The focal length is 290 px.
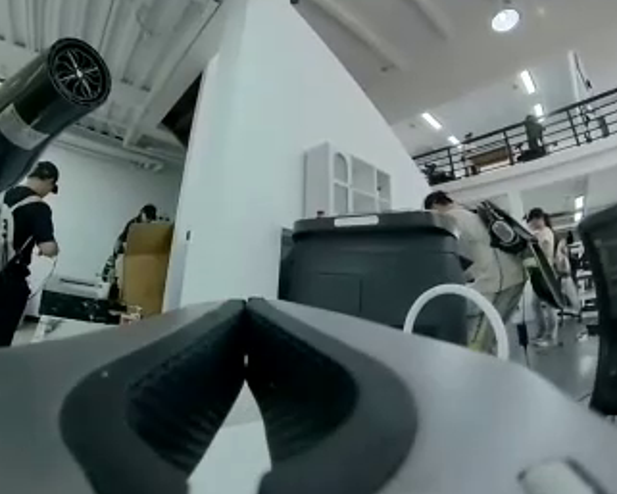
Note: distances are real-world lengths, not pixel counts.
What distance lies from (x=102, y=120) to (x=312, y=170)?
273.9 cm

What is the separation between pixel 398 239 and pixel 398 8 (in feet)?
21.761

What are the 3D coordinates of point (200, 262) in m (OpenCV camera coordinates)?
(-0.327, 0.058, 0.880)

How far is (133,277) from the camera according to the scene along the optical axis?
1.654 metres

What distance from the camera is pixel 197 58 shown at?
5.735ft

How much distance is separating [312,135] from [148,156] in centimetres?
238.7

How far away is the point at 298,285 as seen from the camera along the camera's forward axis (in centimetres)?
99.5

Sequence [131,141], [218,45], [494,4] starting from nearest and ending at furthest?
[218,45] → [131,141] → [494,4]

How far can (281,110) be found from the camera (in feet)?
3.286

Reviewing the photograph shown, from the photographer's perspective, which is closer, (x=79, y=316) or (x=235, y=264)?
(x=235, y=264)

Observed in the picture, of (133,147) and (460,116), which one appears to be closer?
(133,147)

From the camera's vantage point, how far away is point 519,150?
559.6 cm

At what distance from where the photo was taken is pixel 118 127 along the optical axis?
2995 mm

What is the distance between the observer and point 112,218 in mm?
3448

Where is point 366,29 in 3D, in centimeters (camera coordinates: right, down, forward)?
(154.7, -476.7, 545.7)

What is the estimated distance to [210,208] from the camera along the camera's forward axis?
2.854 ft

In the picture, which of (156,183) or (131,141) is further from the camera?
(156,183)

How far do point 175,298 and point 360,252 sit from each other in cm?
118.8

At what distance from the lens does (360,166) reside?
2.565 m

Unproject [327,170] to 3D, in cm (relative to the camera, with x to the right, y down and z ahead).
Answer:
(16.1, -58.7, 224.2)

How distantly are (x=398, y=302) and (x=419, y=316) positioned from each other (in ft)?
0.216

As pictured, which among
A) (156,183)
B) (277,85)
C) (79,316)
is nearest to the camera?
(277,85)

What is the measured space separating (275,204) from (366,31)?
663.7 centimetres
